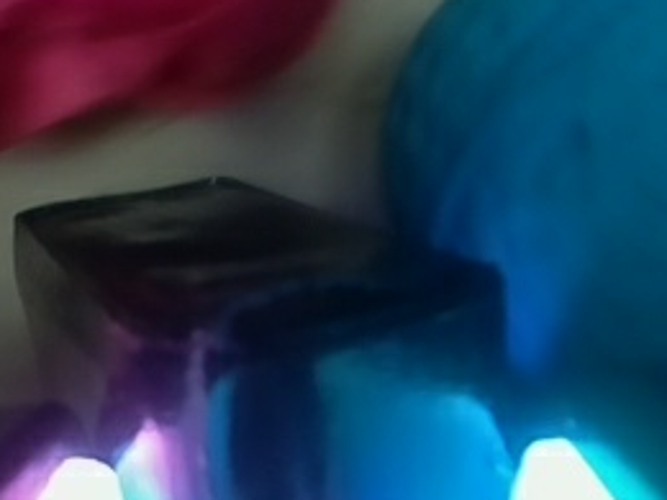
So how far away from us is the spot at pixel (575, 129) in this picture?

5.5cm

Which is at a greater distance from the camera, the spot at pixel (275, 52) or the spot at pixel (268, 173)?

the spot at pixel (268, 173)

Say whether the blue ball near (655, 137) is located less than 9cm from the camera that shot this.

yes

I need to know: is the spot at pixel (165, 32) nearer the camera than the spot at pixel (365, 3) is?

yes

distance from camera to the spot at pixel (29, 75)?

6.5cm

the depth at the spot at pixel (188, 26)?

5.0cm

